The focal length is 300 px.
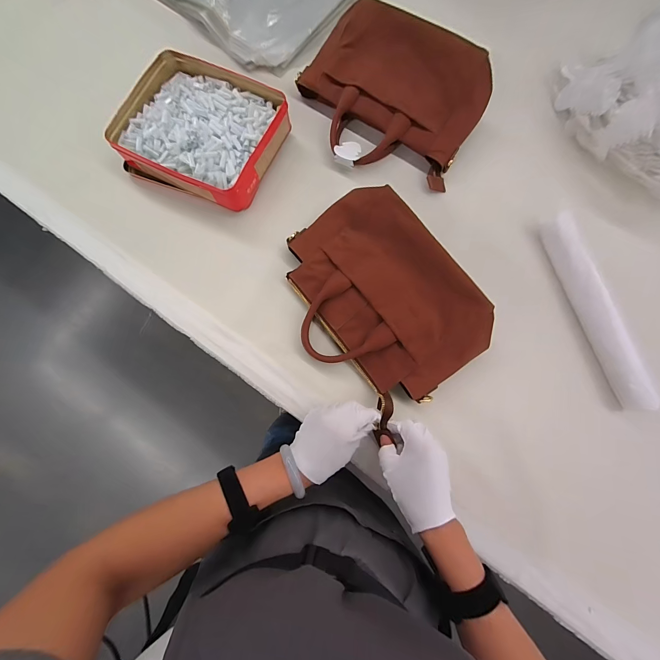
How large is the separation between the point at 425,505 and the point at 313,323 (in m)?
0.282

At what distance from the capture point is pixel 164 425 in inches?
58.81

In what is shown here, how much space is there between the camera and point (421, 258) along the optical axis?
1.402ft

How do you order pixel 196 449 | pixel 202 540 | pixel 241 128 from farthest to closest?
pixel 196 449 → pixel 241 128 → pixel 202 540

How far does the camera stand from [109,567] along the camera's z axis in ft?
0.864

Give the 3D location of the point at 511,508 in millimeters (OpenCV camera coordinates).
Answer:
(251, 248, 425)

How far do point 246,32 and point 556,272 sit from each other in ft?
2.328

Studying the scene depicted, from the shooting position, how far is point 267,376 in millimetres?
471

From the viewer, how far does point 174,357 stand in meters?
1.443

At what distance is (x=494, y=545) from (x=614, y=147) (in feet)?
2.145

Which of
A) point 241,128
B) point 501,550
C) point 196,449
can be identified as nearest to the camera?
point 501,550

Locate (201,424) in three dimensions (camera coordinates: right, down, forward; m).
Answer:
(-0.671, 0.489, 1.566)

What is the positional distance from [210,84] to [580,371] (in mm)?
775

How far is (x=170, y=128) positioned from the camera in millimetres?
493

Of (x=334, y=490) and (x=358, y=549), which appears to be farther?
(x=334, y=490)

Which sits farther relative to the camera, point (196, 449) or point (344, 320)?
point (196, 449)

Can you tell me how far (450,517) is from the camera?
34.9 cm

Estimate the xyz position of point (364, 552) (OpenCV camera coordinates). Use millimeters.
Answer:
(37, 247, 338)

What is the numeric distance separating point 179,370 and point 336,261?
4.247 ft

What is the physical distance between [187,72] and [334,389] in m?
0.613

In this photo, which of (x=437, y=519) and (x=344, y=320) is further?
(x=344, y=320)

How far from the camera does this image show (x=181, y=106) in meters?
0.509

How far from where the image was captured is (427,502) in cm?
34.4
